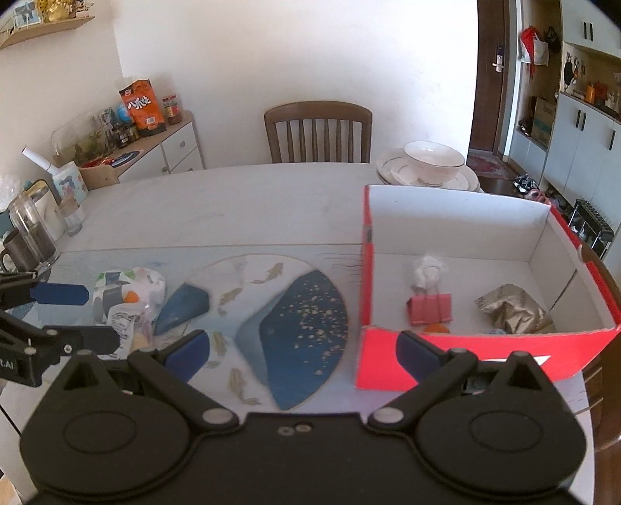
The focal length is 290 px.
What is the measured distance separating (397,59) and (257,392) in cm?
121.0

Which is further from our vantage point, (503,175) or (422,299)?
(503,175)

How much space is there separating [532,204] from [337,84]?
3.228 feet

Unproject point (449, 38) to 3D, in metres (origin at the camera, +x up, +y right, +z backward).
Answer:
(0.919, 0.581, -0.777)

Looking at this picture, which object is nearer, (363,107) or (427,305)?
(427,305)

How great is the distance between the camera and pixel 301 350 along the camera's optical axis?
0.30m

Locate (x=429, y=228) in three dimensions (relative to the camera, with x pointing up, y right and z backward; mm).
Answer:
(51, 162, -351)

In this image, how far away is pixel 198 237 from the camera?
466 mm

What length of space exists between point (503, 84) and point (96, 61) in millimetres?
3143

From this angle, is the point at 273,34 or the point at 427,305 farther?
the point at 273,34

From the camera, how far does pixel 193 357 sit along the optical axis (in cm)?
10.6

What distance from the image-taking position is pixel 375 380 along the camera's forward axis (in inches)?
9.43

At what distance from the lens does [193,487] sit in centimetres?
3.6

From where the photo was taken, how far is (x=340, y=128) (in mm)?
1093

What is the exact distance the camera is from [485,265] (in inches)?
14.09

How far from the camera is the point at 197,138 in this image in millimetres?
1210

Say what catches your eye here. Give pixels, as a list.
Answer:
- red box (446, 342)

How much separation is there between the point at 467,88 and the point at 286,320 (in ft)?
4.04
